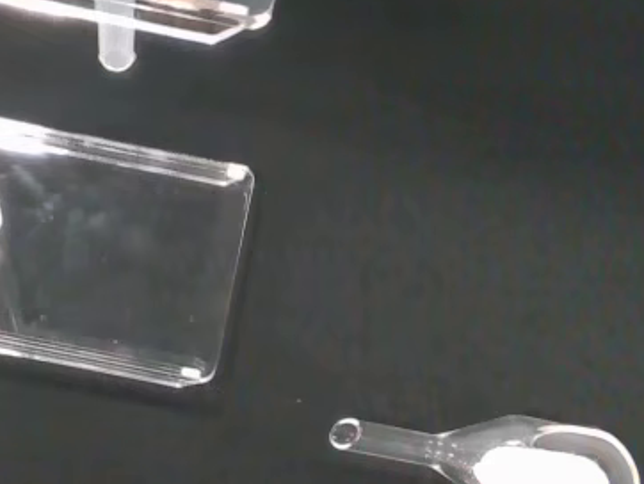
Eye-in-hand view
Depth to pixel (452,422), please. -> The depth is 401 mm.
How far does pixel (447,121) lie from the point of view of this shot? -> Estimated at 469 mm.
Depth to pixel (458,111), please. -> I'd estimate 473 mm.
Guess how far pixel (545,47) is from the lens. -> 498 mm.
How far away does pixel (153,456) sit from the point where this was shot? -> I'd estimate 376 mm.
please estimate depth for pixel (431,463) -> I'd say 387 mm.
